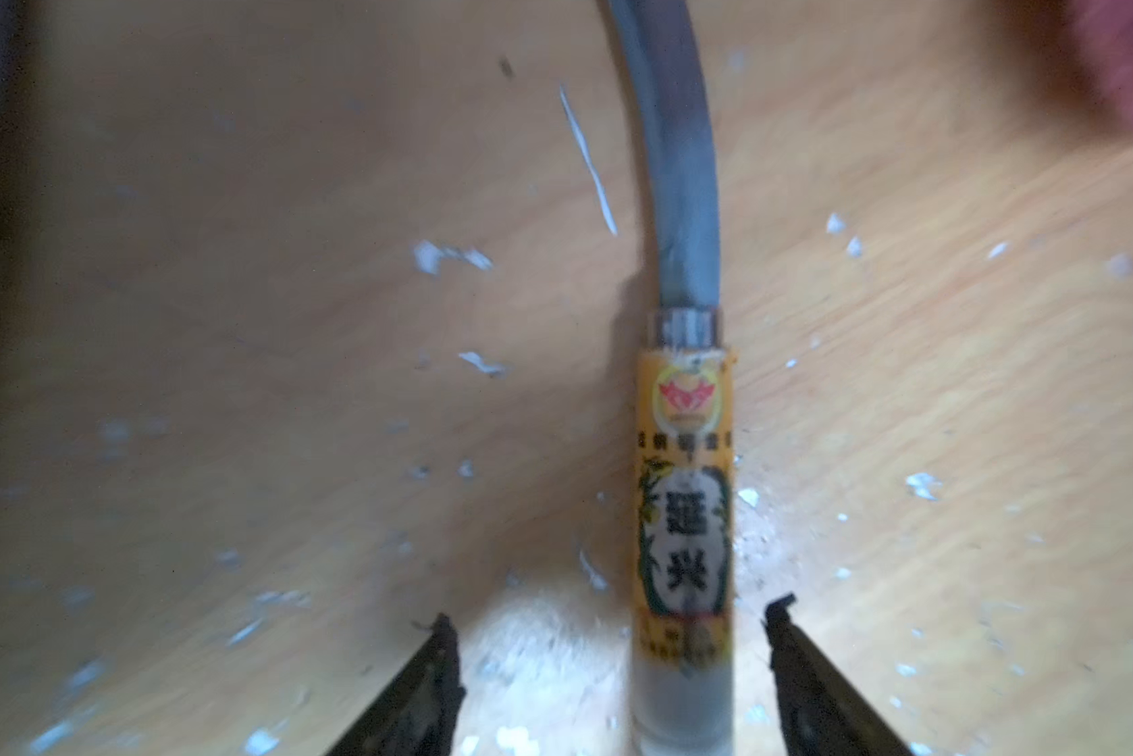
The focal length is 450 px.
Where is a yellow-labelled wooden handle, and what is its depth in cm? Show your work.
Pixel: (684, 493)
Opposite edges: (683, 350), (683, 666)
Size in pixels = 666 − 350 = 316 px
True size ≈ 6.1 cm
Depth = focal length × true size / size in pixels = 450 × 6.1 / 316 = 8.7 cm
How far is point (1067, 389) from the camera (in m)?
0.120
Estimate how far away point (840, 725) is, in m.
0.069
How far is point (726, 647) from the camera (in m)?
0.096
